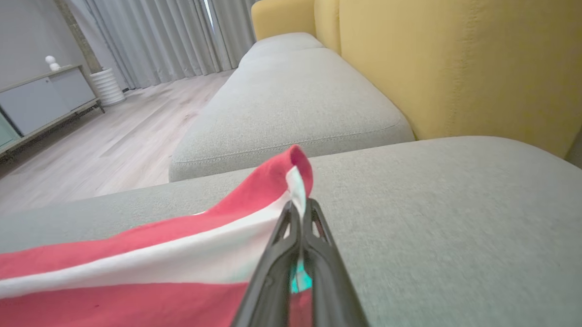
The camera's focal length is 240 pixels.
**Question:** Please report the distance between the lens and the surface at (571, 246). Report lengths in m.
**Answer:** 0.17 metres

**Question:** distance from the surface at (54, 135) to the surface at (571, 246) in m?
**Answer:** 3.21 metres

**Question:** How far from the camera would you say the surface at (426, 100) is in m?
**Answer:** 0.49 metres

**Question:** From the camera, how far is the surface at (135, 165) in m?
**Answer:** 1.36 metres

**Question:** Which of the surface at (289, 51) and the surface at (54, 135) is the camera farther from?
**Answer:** The surface at (54, 135)

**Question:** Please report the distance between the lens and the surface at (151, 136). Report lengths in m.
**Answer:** 1.73 metres

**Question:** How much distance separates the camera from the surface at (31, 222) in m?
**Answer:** 0.35 metres

